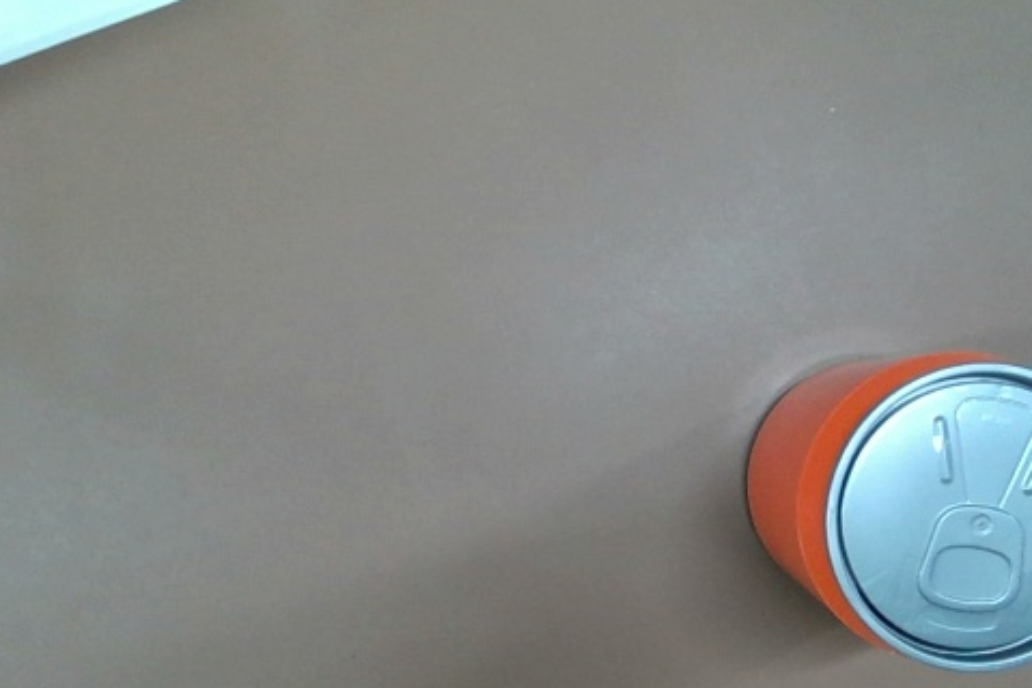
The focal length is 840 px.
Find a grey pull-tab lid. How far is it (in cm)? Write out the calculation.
Position in the image: (983, 488)
Edges: (979, 365), (979, 667)
Size in the image = 667 - 365 = 302 px
Physical size ≈ 16.1 cm
Depth = focal length * physical size / size in the image = 840 * 16.1 / 302 = 44.8 cm
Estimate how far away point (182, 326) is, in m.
0.635
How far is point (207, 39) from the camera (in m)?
0.619
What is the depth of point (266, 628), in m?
0.653
